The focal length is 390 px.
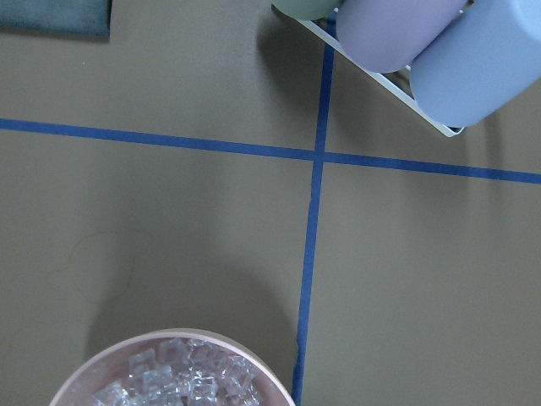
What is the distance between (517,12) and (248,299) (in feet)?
1.006

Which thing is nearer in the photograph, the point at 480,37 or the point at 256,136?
the point at 480,37

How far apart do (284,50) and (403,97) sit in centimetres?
12.7

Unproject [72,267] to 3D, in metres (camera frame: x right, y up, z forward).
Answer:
(-0.192, -0.063, 0.375)

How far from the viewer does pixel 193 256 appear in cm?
38.0

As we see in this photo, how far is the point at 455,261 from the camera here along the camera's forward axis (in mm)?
390

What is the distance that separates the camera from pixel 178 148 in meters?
0.382

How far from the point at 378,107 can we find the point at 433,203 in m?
0.110

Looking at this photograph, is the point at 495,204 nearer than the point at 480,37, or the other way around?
the point at 480,37

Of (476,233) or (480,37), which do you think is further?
(476,233)

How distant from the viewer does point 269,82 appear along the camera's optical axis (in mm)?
388

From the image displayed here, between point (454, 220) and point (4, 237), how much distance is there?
1.442ft

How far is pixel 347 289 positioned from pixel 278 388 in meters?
0.125

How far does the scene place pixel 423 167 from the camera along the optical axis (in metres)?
0.391

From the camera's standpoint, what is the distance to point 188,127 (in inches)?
15.09

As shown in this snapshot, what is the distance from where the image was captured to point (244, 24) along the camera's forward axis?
1.274ft

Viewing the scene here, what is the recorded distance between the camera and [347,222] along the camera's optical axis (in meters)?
0.387

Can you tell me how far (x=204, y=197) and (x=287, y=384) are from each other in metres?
0.199

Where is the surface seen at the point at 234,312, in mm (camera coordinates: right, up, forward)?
(-36, -108, 380)

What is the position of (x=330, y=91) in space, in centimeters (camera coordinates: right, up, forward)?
(5.9, 11.0, 39.0)

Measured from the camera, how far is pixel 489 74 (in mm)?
264
